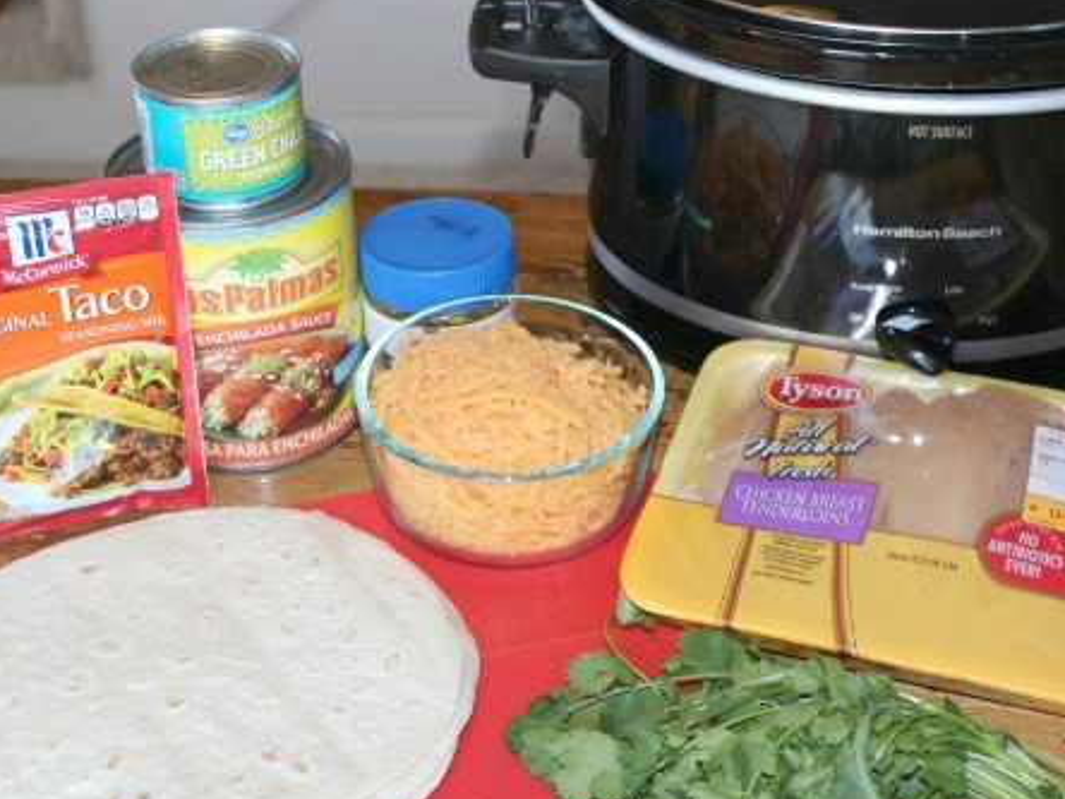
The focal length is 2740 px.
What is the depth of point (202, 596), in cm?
99.5
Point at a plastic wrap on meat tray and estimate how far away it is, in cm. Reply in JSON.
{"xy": [953, 529], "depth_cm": 100.0}
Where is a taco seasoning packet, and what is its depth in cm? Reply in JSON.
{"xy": [58, 353], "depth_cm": 100.9}
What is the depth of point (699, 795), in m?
0.892
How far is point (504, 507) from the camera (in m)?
1.012
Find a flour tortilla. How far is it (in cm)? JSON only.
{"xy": [171, 713], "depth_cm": 94.4}
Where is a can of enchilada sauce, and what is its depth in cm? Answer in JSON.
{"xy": [274, 313], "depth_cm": 103.4}
